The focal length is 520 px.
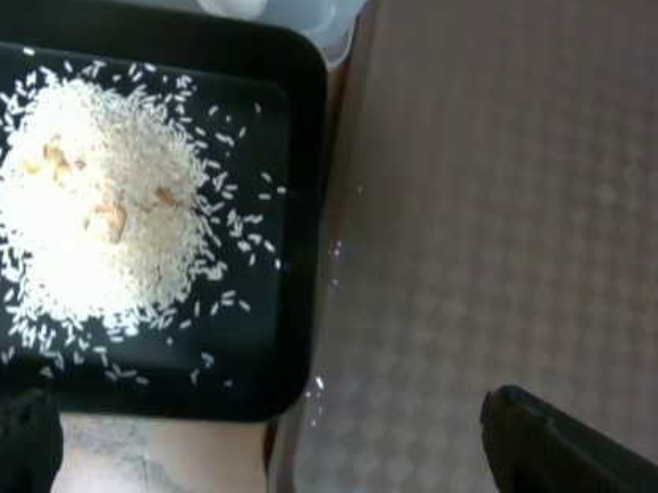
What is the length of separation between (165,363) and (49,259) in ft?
0.25

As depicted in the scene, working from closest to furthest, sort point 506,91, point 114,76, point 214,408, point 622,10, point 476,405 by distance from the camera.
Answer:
point 214,408 → point 114,76 → point 476,405 → point 506,91 → point 622,10

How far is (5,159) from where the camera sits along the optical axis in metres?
0.24

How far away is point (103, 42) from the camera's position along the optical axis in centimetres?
25.2

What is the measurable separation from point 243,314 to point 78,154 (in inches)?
4.60

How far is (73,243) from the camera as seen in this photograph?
242mm

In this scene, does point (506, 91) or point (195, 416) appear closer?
point (195, 416)

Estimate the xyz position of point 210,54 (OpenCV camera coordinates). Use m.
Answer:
(-0.063, -0.102, 0.265)

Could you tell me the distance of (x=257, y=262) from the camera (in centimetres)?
27.1

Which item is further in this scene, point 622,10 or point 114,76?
point 622,10

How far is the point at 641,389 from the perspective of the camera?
32.4cm

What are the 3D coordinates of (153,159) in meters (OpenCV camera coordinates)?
(-0.090, -0.045, 0.254)

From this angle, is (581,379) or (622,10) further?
(622,10)

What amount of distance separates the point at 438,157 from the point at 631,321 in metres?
0.15

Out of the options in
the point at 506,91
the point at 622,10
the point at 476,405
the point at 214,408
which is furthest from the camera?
the point at 622,10

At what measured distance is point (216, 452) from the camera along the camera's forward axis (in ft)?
0.83

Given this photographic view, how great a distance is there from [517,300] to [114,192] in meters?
0.23

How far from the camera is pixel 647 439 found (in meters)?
0.32

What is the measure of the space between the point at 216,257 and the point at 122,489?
12.1cm

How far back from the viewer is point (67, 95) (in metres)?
0.25

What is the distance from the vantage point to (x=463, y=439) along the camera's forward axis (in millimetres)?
289

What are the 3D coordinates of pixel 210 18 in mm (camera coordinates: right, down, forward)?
(-58, -110, 240)

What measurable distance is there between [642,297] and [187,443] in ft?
0.92
